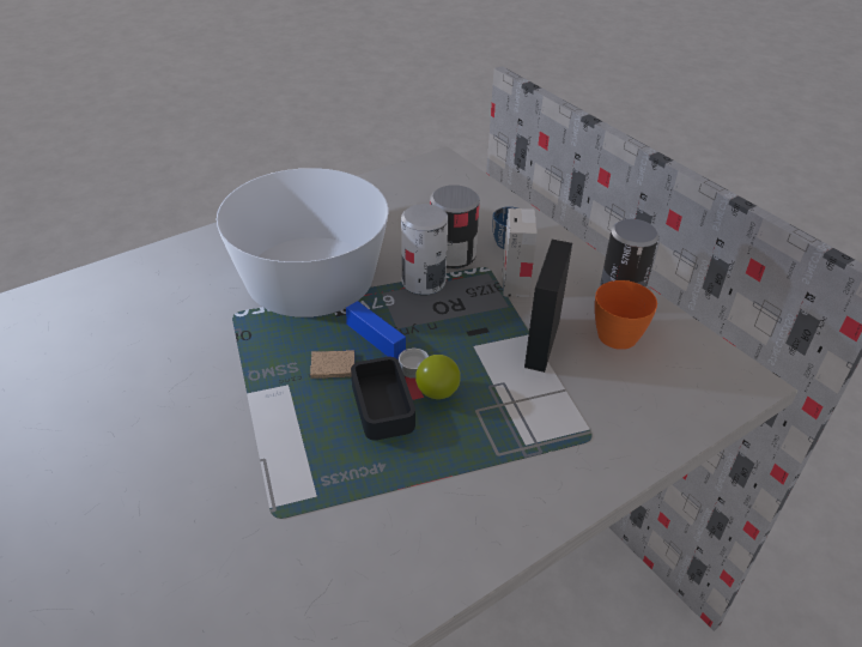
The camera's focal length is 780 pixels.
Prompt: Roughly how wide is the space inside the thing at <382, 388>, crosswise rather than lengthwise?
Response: around 5 cm

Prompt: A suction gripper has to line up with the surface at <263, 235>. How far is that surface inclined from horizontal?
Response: around 77 degrees

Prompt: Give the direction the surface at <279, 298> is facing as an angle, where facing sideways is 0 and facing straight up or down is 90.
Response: around 13 degrees

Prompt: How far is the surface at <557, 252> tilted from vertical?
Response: around 90 degrees

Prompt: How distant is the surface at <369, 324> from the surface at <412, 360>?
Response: around 8 cm

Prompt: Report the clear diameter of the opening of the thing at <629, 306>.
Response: around 8 cm

